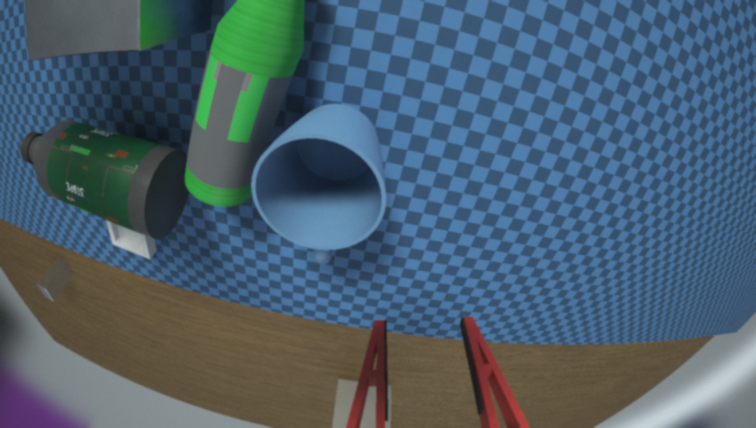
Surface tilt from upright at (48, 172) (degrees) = 72
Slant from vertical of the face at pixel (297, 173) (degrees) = 7
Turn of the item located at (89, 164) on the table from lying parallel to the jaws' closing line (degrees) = 19
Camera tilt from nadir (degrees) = 36
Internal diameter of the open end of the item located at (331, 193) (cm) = 7
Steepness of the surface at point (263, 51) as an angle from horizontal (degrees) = 27
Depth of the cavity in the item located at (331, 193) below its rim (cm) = 6
